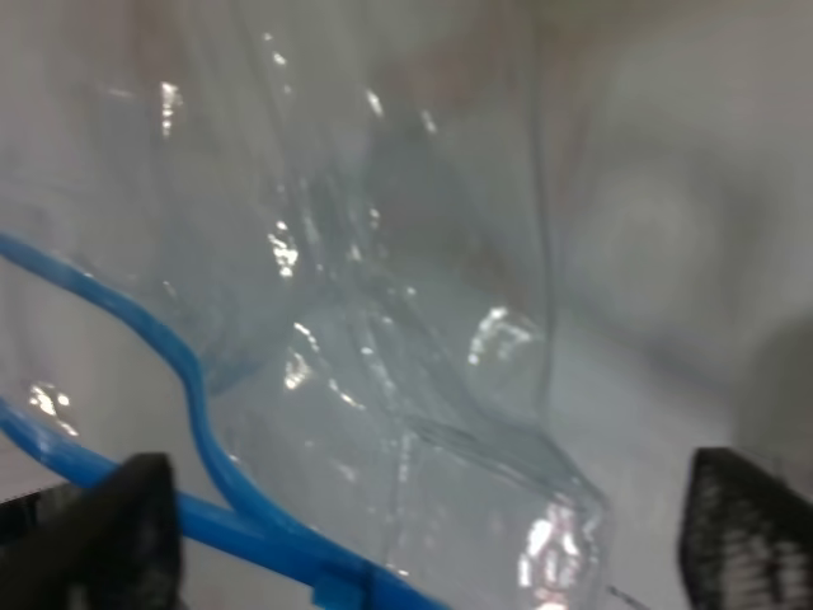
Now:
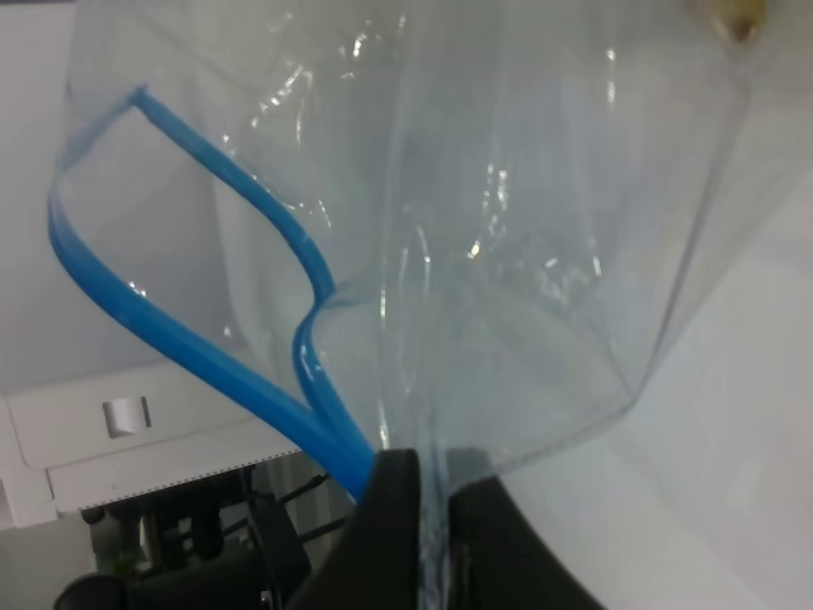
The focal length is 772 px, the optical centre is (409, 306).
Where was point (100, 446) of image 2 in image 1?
out of view
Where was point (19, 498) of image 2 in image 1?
out of view
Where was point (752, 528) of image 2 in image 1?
on the gripper
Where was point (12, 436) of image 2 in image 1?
out of view
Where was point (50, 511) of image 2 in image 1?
out of view
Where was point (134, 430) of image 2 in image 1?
out of view
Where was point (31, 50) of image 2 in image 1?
out of view
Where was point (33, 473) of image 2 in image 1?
out of view
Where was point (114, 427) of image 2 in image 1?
out of view
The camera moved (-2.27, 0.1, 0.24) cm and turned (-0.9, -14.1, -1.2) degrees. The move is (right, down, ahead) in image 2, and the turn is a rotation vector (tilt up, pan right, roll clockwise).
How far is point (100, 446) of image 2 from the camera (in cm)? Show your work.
Match in image 1: out of view, so can't triangulate
Depth by eye ≈ 112.3 cm
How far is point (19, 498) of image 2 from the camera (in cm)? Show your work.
Match in image 1: out of view, so can't triangulate
Depth by eye ≈ 112.4 cm
